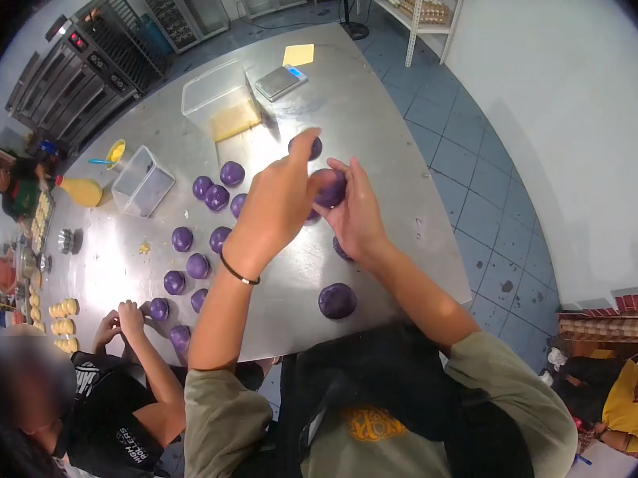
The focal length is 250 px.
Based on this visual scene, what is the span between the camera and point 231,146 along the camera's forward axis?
57.9cm

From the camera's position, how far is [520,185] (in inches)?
53.04

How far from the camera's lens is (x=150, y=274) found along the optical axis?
1.783 feet

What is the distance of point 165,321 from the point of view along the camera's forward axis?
50.2cm

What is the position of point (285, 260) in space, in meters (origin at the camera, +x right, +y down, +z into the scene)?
(-0.071, 0.044, 0.517)

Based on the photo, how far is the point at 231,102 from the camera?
1.967 feet

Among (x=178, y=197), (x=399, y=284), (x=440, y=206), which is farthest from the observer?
(x=178, y=197)

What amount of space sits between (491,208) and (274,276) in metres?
1.535

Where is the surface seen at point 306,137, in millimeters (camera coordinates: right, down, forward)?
(-14, -106, 242)

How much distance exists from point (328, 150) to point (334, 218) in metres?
0.271

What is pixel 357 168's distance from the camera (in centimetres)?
28.4

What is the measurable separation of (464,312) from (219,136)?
26.83 inches

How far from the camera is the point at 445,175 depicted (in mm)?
1435

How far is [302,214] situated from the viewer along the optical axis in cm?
24.5

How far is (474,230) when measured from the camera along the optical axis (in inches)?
52.35

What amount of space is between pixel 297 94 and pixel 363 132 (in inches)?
8.83

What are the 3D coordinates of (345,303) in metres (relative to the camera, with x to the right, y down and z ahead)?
(0.049, 0.120, 0.444)

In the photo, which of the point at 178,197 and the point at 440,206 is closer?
the point at 440,206

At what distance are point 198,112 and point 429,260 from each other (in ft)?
2.482

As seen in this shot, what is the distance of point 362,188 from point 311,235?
0.813 feet

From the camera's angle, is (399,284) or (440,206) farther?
(440,206)

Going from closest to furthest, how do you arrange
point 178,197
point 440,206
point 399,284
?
point 399,284
point 440,206
point 178,197
